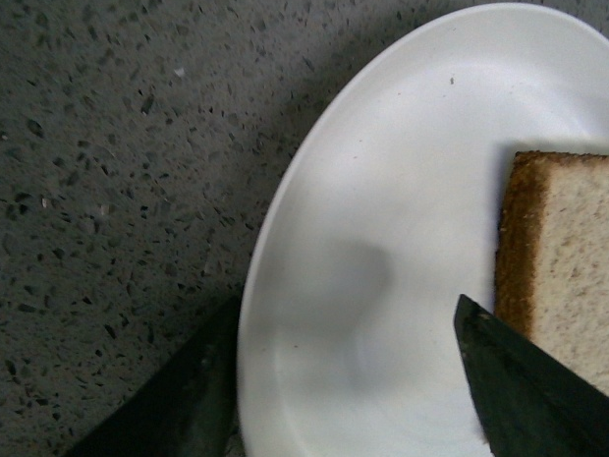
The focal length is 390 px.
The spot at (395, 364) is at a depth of 0.12 metres.
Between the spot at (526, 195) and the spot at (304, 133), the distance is 0.07 metres.
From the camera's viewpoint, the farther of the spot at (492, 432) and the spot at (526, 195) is the spot at (526, 195).
